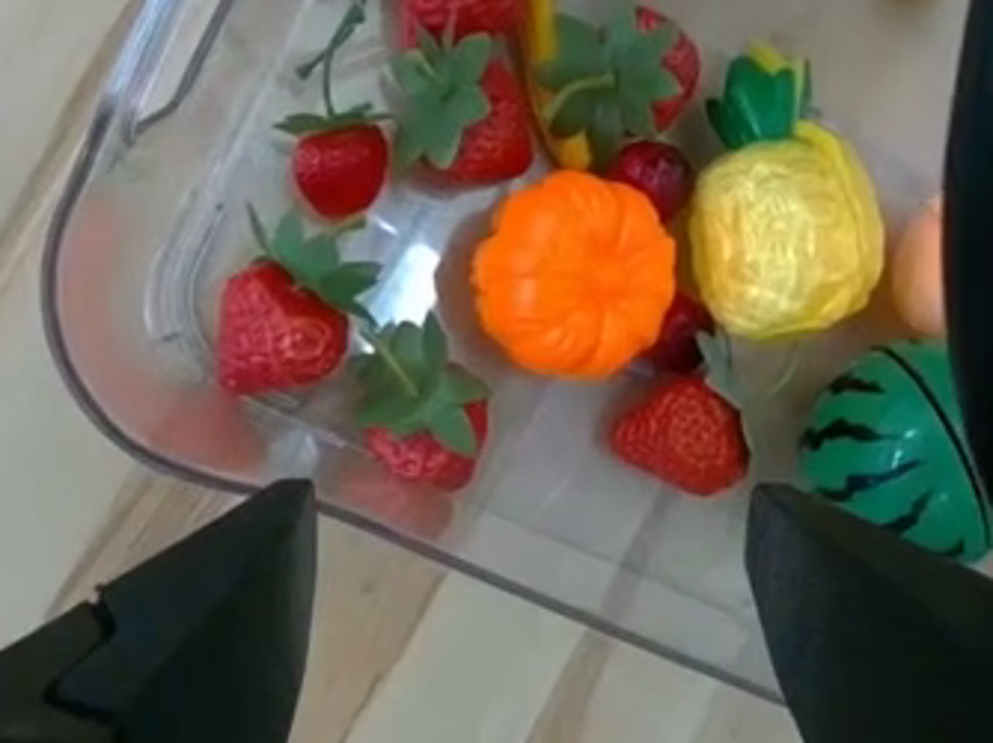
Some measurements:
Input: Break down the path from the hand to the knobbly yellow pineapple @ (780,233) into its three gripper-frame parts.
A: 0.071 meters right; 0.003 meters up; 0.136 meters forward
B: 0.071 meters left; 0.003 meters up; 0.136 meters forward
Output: A
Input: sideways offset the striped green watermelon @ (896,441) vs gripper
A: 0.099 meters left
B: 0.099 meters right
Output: B
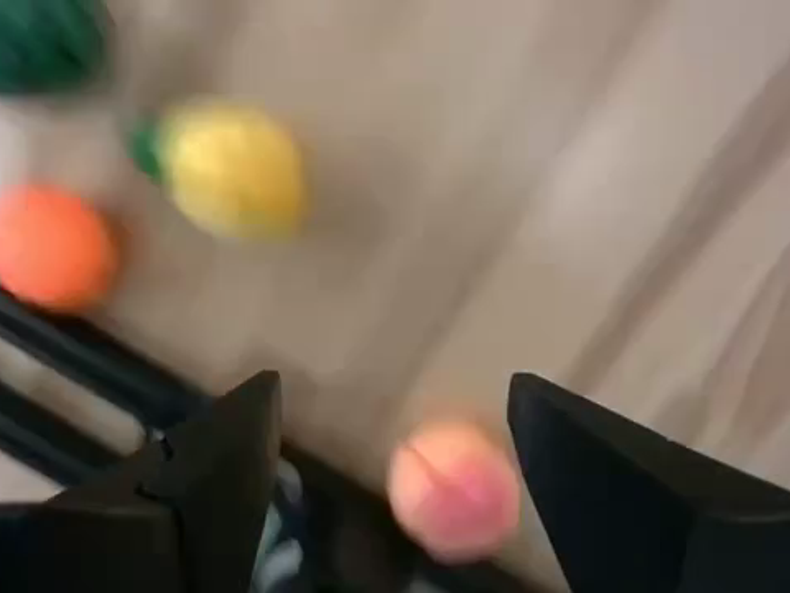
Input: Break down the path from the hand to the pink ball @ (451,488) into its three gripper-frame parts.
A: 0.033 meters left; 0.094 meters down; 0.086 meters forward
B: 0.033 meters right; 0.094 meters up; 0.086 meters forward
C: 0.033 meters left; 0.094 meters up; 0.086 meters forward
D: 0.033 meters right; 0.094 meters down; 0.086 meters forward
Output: D
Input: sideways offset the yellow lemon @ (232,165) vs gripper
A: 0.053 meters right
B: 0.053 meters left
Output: B
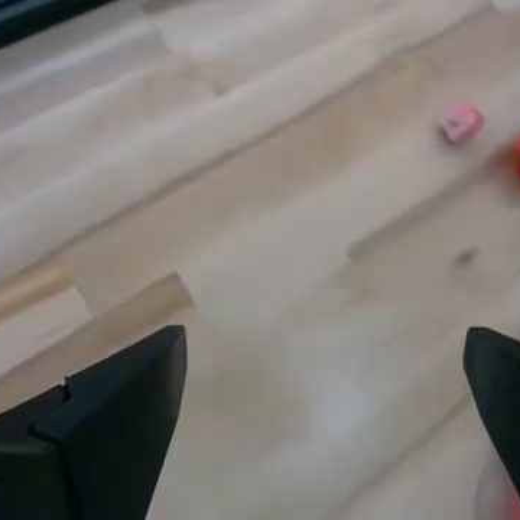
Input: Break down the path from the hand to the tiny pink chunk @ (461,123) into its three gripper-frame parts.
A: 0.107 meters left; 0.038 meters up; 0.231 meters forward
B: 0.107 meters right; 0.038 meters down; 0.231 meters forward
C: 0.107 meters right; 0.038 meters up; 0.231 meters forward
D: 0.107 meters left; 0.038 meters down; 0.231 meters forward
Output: C
